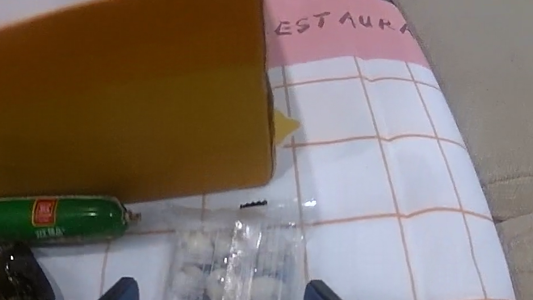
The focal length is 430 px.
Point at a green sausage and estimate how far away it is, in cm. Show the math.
Position in the image: (19, 217)
Opposite edges: (54, 196), (54, 240)
Apparent size = 240 - 196 = 44 px
True size ~ 2.1 cm
Depth = focal length * true size / apparent size = 430 * 2.1 / 44 = 20.5 cm
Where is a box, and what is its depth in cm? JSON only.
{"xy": [79, 44], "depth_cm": 13.7}
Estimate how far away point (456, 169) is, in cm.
21.0
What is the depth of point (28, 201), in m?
0.198
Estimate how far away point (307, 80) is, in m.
0.256
